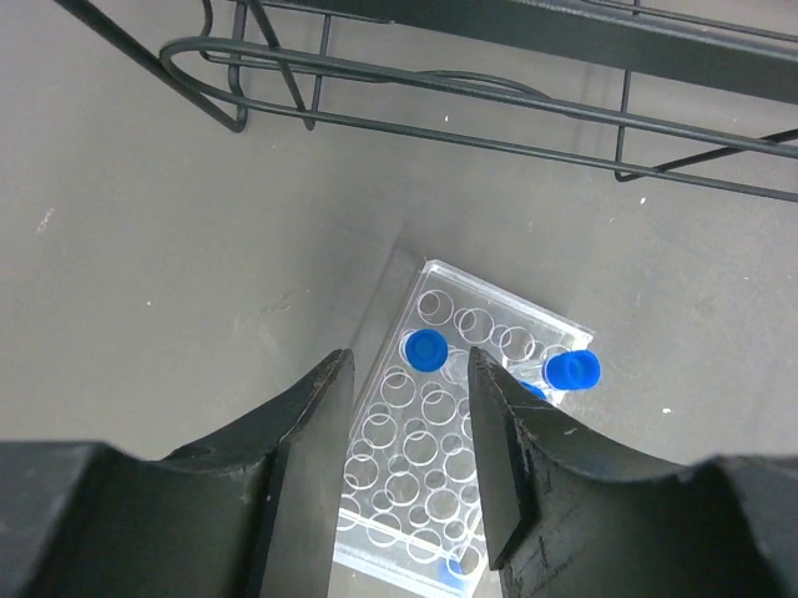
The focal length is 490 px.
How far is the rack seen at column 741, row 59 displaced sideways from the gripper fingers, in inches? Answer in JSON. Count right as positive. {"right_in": 2.2}
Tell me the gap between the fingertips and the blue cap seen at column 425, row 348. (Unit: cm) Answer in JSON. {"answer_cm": 0.8}
